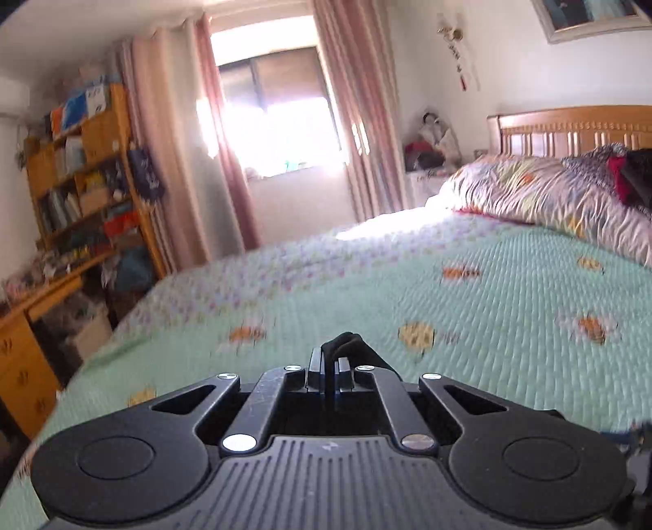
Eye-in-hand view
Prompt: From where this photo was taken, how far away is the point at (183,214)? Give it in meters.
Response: That's 2.057m.

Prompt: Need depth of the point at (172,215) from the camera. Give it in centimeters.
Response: Roughly 204.3cm.

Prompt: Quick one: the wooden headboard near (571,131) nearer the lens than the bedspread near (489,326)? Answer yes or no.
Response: no

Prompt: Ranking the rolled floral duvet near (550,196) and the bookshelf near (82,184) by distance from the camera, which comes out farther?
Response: I think the bookshelf.

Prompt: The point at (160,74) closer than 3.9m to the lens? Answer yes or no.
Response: yes

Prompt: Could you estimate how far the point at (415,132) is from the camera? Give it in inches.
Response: The point at (415,132) sits about 91.9in away.

